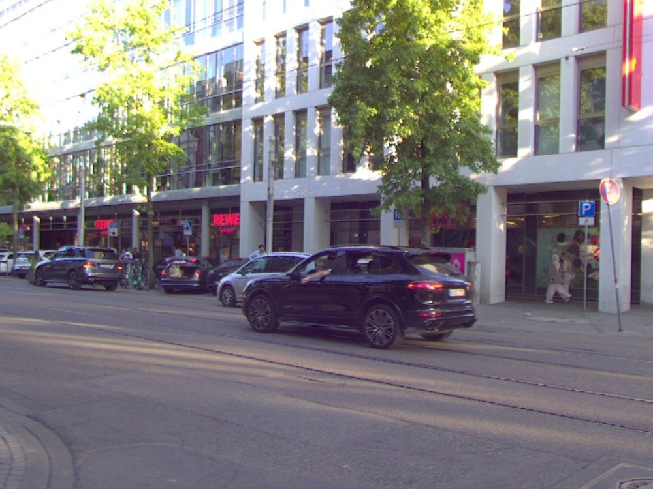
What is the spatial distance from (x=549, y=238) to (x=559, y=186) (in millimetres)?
1862

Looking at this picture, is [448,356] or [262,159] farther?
[262,159]

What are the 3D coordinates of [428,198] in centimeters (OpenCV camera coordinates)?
(299, -131, 1916)

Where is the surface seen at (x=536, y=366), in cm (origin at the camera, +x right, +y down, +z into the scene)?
(291, 164, 901)

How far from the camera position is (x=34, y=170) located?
39956mm

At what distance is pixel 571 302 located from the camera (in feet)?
66.3

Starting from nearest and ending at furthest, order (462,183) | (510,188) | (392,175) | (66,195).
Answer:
(462,183)
(392,175)
(510,188)
(66,195)

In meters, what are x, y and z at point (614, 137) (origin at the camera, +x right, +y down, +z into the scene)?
(8.33, -2.97, 18.94)

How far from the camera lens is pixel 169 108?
1153 inches

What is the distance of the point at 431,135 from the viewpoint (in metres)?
18.1

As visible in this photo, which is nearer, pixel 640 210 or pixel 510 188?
pixel 640 210

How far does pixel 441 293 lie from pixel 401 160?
324 inches

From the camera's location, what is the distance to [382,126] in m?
17.4

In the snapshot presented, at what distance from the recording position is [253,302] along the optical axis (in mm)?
12578

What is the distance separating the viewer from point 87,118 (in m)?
27.5

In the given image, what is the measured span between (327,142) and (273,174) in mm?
3813

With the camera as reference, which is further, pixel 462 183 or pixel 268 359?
pixel 462 183

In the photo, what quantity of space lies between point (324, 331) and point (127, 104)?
66.0 feet

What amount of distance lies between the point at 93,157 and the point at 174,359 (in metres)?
36.3

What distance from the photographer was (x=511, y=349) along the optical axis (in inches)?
413

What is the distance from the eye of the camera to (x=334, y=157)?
85.3 ft

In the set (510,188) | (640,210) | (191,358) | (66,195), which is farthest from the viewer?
(66,195)

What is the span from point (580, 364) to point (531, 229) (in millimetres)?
15679
